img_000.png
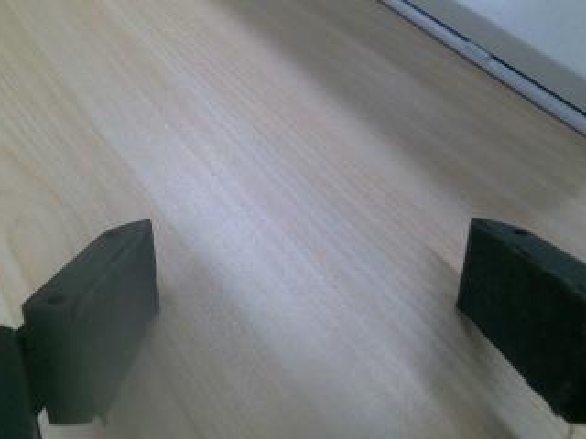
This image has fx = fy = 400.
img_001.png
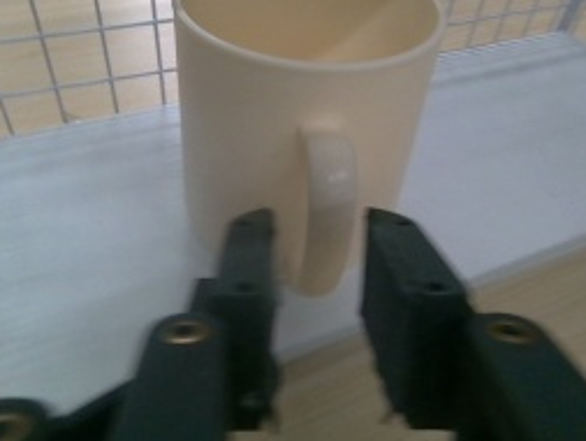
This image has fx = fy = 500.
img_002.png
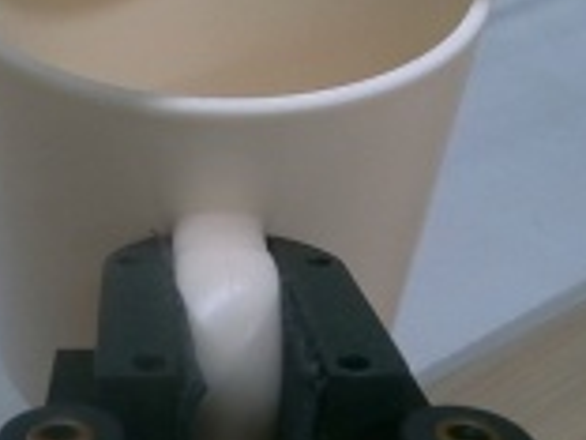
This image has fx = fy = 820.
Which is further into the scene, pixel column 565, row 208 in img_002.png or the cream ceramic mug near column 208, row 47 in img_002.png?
pixel column 565, row 208 in img_002.png

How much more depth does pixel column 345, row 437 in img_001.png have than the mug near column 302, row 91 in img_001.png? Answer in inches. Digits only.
2.0

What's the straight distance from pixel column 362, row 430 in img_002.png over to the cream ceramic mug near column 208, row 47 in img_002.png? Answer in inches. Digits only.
5.6

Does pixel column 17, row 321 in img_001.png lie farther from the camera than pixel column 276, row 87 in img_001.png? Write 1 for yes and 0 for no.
1

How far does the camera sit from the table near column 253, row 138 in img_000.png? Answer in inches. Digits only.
5.0

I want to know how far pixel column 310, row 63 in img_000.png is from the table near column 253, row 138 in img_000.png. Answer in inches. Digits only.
1.6

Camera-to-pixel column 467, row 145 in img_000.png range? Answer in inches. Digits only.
5.1

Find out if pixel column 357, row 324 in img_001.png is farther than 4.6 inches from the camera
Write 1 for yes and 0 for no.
1

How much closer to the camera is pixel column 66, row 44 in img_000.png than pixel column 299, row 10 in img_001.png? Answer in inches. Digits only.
1.6

